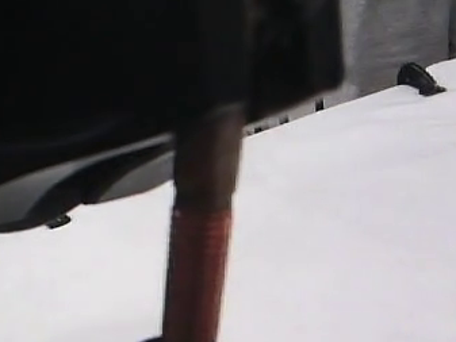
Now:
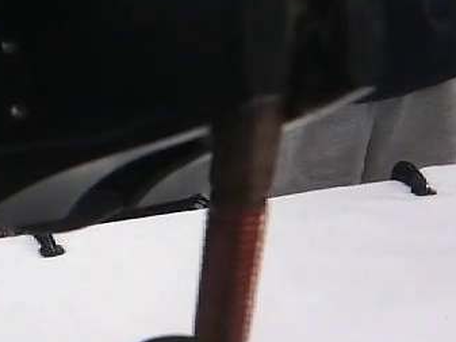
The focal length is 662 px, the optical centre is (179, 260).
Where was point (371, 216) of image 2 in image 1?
[379, 127]
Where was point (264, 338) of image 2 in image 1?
[278, 270]
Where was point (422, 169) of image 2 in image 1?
[429, 67]
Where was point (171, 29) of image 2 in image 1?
moved
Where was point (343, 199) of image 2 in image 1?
[348, 115]
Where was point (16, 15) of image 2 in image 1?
moved
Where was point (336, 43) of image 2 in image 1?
moved
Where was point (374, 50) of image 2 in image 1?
moved
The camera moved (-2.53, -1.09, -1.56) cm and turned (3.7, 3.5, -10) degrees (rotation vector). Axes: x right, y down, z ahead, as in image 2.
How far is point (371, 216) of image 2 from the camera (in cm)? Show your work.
Same point in image 1: (379, 127)
Lens distortion: small
With the camera's turn undone = (379, 127) rotated by (-3.7, -3.5, 10) degrees = (350, 205)
Disparity in x = 350 − 371 = -21 px
Pixels from centre = 350 − 179 = 171 px
Depth = (focal length × move right − pixels from centre × move ahead) ÷ disparity = (662 × (-2.53) − 171 × (-1.56)) ÷ (-21) = (-1674.86 − (-266.76)) ÷ (-21) = -1408.1 ÷ (-21) = 67.1 cm
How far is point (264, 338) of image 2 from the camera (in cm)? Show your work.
Same point in image 1: (278, 270)
Lens distortion: small
With the camera's turn undone = (278, 270) rotated by (-3.7, -3.5, 10) degrees = (231, 326)
Disparity in x = 231 − 264 = -33 px
Pixels from centre = 231 − 179 = 52 px
Depth = (focal length × move right − pixels from centre × move ahead) ÷ disparity = (662 × (-2.53) − 52 × (-1.56)) ÷ (-33) = (-1674.86 − (-81.12)) ÷ (-33) = -1593.74 ÷ (-33) = 48.3 cm
